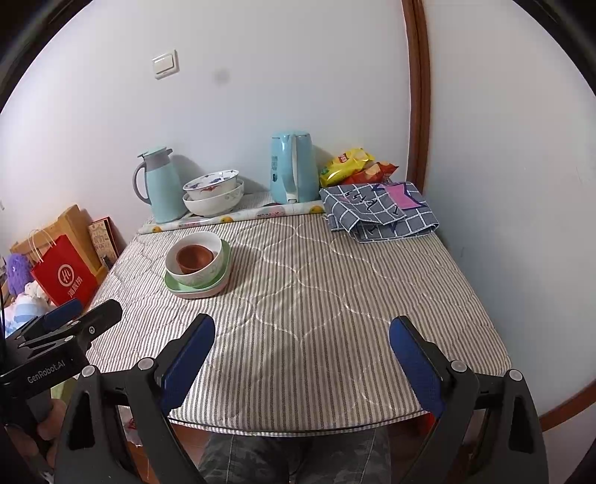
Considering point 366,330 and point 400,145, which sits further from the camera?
point 400,145

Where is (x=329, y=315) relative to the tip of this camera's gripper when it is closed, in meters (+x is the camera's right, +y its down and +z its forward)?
(0.042, 0.063, 0.231)

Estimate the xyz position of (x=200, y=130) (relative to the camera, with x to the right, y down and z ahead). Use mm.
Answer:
(-332, -397, 610)

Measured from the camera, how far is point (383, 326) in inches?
13.15

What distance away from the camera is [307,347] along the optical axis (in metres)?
0.318

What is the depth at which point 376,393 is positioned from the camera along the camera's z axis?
25.4cm

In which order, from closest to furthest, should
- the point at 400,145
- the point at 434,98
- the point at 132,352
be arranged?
1. the point at 132,352
2. the point at 434,98
3. the point at 400,145

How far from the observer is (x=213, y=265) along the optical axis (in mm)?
379

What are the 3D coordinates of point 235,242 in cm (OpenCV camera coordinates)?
(-16.4, -2.8, 53.9)

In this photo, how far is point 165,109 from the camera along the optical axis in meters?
0.539

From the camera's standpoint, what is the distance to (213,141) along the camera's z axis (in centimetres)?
63.9

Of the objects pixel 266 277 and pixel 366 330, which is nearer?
pixel 366 330

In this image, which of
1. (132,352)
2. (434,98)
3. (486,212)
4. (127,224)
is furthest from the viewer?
(127,224)

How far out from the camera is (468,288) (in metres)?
0.368

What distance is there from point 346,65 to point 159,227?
760 mm

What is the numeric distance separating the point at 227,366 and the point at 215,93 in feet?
2.363

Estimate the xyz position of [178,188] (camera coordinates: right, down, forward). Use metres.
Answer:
(-0.398, -0.211, 0.639)

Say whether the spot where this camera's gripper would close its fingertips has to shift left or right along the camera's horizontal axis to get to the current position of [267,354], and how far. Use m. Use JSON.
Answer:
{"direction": "left", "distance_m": 0.054}

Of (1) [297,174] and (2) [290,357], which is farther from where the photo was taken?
(1) [297,174]

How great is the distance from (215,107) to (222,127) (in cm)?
7.4

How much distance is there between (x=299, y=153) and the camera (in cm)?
56.0

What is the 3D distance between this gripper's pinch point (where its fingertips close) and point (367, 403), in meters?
0.215

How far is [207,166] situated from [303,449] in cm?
82.2

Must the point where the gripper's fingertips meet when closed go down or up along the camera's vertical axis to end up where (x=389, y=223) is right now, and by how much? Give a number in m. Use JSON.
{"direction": "up", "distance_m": 0.107}

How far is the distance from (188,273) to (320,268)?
0.830 ft

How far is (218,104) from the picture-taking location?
0.563 metres

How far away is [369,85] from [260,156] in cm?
42.7
